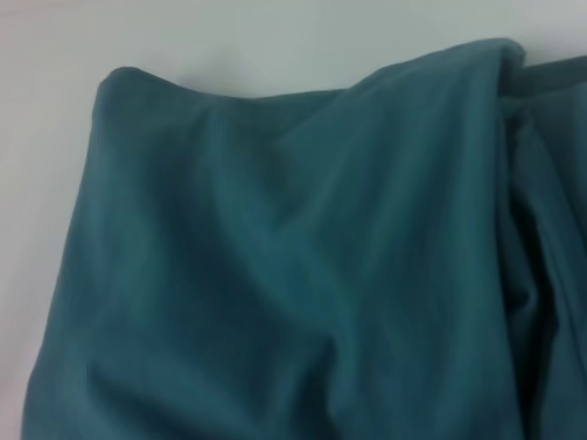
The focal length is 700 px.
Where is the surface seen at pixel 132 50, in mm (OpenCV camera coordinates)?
(-98, -103, 435)

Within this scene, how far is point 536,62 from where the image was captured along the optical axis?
28.5cm

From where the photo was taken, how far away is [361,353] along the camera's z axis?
0.752 feet

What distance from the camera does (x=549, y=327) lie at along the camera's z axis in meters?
0.217

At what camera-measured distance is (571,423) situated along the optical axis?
7.90 inches

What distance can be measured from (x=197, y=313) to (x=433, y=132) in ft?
0.357

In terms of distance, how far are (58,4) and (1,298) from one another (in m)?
0.216

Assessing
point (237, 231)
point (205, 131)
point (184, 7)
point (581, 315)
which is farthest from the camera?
point (184, 7)

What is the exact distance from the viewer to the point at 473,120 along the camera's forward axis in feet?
0.783

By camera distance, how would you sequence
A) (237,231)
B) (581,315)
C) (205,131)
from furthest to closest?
1. (205,131)
2. (237,231)
3. (581,315)

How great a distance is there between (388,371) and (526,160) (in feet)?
0.283

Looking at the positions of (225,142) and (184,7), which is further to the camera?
(184,7)

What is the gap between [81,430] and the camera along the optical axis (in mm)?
277

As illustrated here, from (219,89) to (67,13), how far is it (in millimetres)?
175

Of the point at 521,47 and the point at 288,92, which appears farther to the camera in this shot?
the point at 288,92

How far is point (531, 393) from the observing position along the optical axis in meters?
0.212

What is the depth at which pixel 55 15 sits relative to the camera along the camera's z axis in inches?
19.58

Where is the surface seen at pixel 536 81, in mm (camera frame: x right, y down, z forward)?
(96, -55, 278)

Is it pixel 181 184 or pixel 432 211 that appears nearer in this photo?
pixel 432 211

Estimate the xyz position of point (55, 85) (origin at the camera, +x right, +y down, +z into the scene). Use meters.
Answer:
(-0.153, -0.087, 0.465)

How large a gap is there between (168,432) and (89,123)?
0.235 metres

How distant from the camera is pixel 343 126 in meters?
0.284

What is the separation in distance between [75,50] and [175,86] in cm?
13.3
